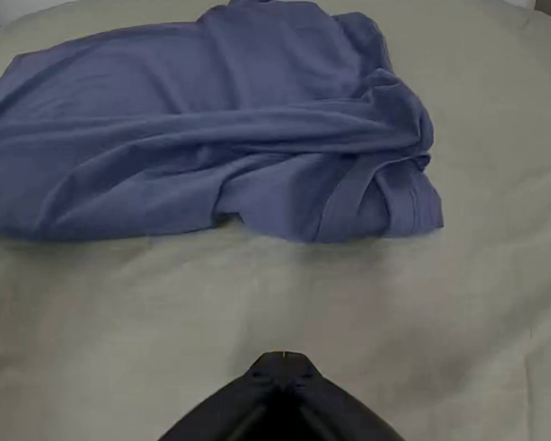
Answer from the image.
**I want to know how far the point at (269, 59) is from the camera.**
Roughly 11.0 inches.

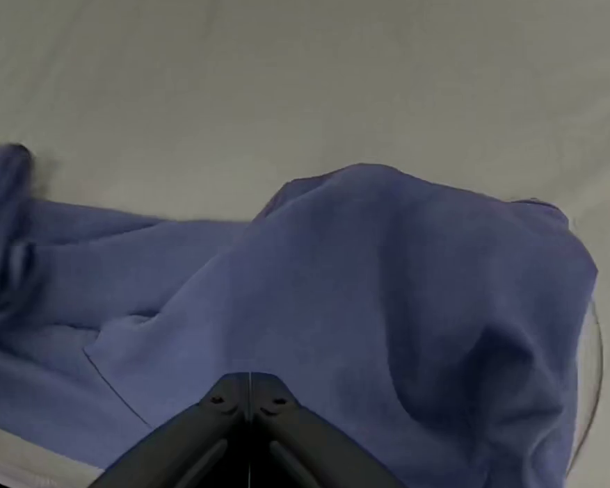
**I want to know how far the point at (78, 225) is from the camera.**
Roughly 8.3 inches.

